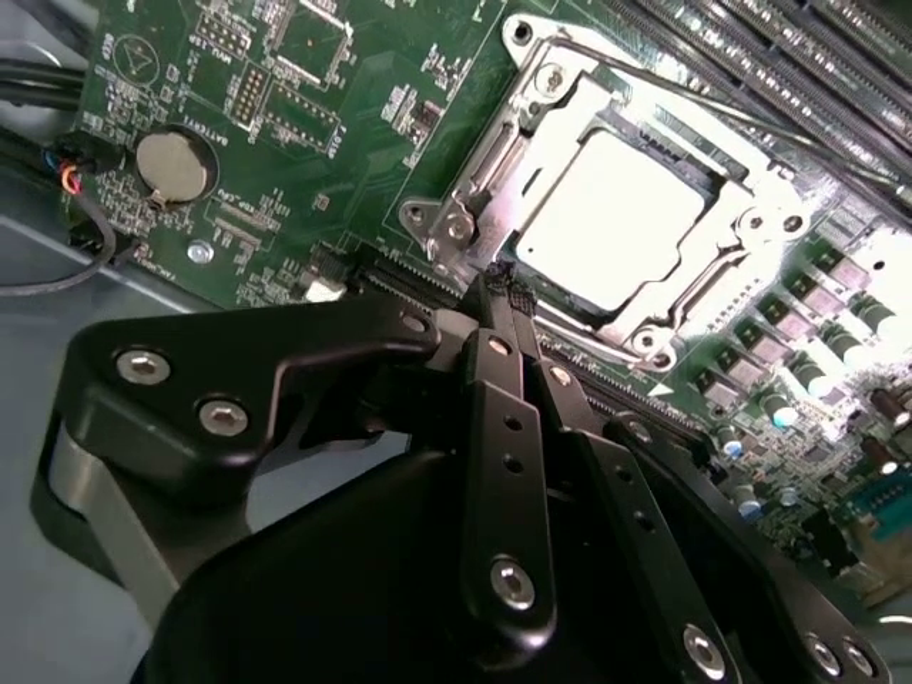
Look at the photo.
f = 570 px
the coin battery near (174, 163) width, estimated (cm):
2.2
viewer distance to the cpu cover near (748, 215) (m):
0.155
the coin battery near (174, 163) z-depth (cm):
15.8
